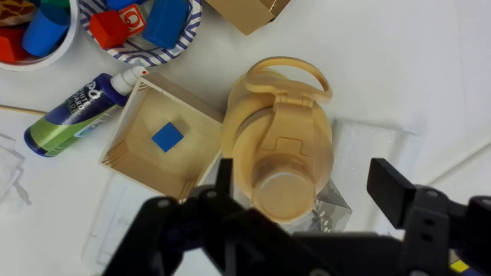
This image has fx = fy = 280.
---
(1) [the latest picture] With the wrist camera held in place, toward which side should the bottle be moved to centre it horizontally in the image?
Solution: right
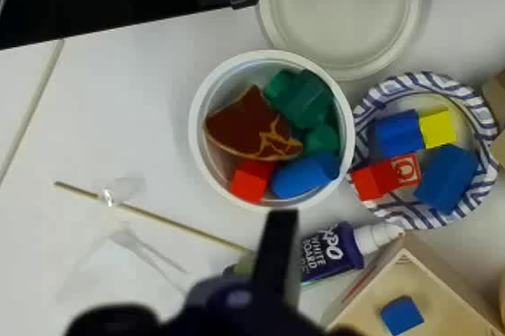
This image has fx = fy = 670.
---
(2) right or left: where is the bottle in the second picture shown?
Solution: right
